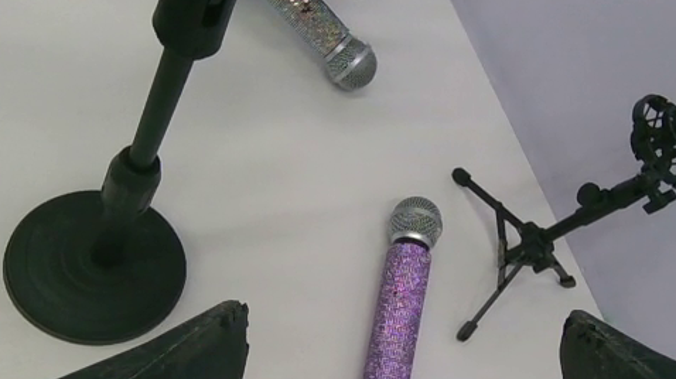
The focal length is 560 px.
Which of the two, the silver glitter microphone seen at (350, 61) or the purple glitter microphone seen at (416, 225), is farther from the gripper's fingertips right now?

silver glitter microphone

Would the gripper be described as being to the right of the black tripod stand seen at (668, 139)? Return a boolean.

False

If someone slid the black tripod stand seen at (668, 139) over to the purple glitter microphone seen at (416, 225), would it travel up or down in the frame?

down

